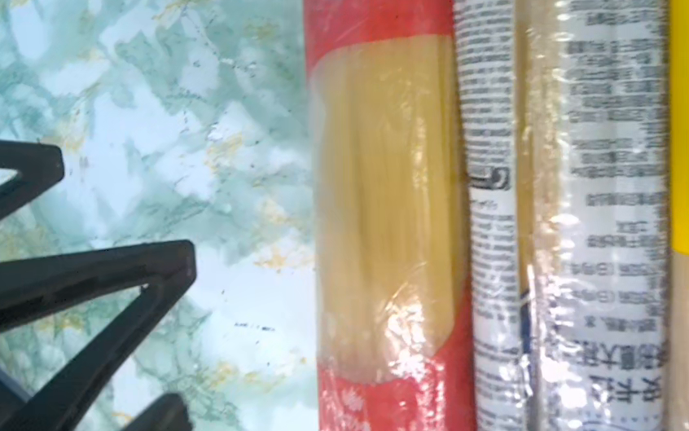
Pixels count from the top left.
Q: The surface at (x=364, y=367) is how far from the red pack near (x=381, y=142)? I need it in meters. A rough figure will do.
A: 0.07 meters.
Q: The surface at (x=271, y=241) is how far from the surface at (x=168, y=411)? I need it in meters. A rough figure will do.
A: 0.17 meters.
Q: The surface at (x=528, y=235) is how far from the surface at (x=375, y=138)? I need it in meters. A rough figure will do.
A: 0.06 meters.
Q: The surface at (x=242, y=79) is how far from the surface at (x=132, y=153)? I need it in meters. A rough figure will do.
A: 0.09 meters.
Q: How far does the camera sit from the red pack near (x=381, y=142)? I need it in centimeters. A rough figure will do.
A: 19 centimeters.
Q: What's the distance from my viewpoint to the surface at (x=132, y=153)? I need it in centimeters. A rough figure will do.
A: 33 centimeters.
